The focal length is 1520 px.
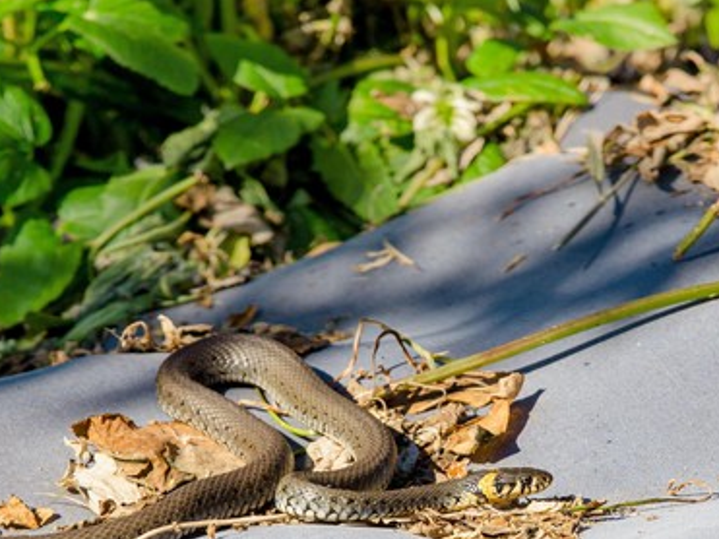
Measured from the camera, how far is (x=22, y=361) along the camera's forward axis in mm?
5535

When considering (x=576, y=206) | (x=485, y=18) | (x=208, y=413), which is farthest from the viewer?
(x=485, y=18)

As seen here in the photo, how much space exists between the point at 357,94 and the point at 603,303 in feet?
6.64

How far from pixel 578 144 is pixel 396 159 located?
0.82 meters

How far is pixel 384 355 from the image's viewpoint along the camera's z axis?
16.1ft

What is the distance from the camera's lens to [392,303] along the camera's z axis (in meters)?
5.48

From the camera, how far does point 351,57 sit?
24.0 feet

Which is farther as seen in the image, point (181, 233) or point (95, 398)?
point (181, 233)

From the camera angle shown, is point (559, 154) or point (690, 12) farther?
point (690, 12)

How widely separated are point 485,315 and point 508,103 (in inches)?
62.5

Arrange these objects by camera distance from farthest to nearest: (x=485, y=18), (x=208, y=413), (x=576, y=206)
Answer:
(x=485, y=18)
(x=576, y=206)
(x=208, y=413)

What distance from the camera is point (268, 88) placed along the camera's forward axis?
6319 mm

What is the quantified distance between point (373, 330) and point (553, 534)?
1.75 metres

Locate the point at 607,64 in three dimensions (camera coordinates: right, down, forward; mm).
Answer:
(1077, -889, 6716)

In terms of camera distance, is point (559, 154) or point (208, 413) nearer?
point (208, 413)

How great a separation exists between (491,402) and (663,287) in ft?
2.86

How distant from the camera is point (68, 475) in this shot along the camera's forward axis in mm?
4164

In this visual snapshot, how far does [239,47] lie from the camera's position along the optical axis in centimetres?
643

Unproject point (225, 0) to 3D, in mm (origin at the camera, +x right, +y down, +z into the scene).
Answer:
(-596, -1197, 6765)

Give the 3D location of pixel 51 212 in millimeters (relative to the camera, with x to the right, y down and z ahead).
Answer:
(-1307, -244, 6379)

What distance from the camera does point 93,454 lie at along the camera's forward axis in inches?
167

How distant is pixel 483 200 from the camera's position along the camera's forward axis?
19.4 feet

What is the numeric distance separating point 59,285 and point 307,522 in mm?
2219
